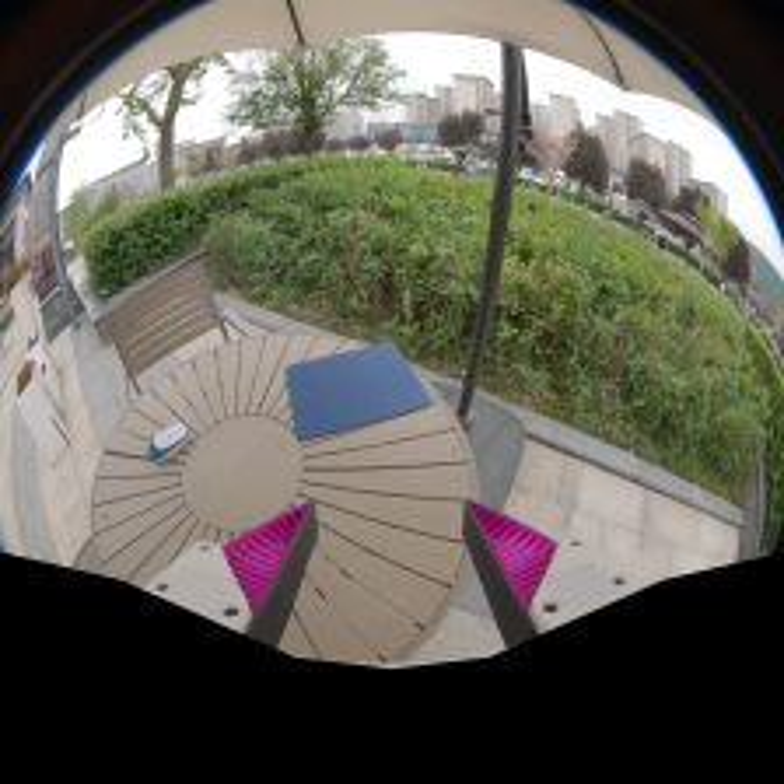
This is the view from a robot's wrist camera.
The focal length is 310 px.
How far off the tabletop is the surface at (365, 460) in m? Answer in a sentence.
The surface at (365, 460) is 0.000 m above the tabletop.
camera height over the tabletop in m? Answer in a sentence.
The camera is 0.425 m above the tabletop.
